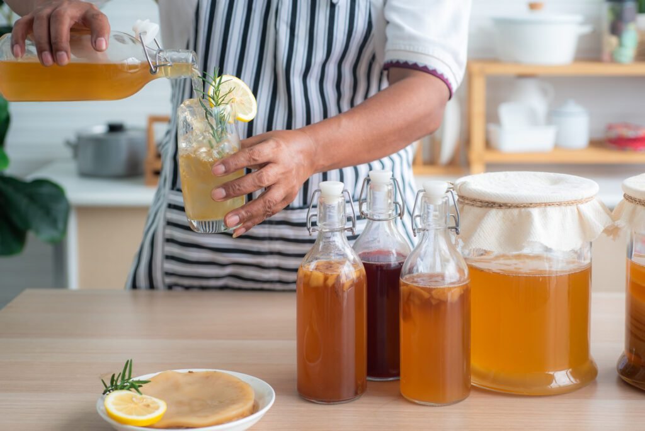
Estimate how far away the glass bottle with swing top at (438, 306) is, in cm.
89.8
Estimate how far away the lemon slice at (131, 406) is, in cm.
84.8
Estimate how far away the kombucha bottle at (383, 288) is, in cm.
97.5
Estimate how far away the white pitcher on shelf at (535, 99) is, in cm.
281.2
